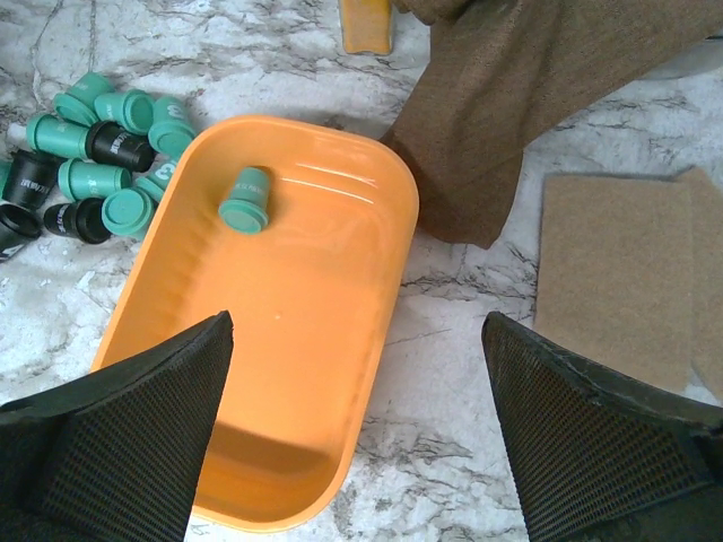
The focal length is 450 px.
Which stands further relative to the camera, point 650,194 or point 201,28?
point 201,28

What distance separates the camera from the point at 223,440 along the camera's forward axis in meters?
0.306

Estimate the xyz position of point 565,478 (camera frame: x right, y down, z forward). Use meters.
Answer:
(0.041, 0.042, 0.090)

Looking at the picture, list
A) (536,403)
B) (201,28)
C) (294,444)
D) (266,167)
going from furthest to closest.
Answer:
(201,28)
(266,167)
(294,444)
(536,403)

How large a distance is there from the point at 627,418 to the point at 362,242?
0.276 m

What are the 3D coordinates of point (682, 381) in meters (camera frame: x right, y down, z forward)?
(0.211, 0.071, 0.291)

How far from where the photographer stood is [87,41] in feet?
1.339

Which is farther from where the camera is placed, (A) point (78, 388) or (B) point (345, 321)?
(B) point (345, 321)

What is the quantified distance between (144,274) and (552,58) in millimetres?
299

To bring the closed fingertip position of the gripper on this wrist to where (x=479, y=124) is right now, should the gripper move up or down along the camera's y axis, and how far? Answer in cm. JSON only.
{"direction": "up", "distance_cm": 11.3}

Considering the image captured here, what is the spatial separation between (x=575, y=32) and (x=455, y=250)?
0.163 metres

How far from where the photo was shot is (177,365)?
10.5 cm

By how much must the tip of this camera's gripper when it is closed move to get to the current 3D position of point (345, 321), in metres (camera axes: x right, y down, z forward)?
(-0.008, 0.017, 0.175)

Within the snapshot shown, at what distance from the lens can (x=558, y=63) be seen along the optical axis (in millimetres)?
291

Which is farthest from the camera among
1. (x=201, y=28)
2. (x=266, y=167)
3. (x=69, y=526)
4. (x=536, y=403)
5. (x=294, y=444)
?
(x=201, y=28)

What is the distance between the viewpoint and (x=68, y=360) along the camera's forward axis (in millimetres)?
330

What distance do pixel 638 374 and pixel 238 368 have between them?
0.905ft

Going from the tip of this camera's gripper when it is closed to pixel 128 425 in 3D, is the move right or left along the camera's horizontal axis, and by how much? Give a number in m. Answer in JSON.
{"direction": "left", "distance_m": 0.039}

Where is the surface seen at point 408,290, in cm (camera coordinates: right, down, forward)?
(3.3, 1.3, 33.2)

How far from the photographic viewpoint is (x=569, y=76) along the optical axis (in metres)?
0.295

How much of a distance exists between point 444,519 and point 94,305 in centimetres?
30.0

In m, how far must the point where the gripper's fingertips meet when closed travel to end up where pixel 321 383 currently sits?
0.177

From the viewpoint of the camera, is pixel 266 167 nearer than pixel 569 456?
No

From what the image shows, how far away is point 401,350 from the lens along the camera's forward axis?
0.320 metres

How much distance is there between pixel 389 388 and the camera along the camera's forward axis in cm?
31.4

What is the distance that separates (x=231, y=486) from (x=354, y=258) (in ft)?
0.569

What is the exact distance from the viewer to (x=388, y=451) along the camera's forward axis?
0.995 feet
